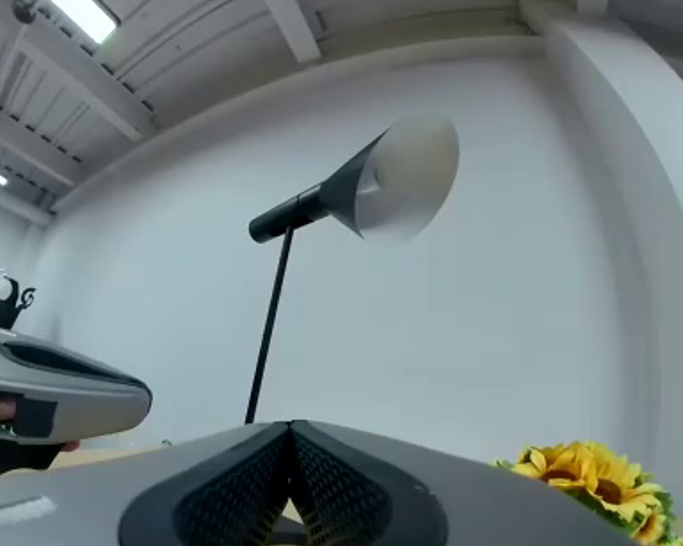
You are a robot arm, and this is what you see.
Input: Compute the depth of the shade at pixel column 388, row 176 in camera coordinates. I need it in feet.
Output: 0.8
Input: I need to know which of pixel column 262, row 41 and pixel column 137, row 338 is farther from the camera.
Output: pixel column 262, row 41
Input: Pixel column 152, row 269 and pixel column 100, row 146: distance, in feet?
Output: 8.4
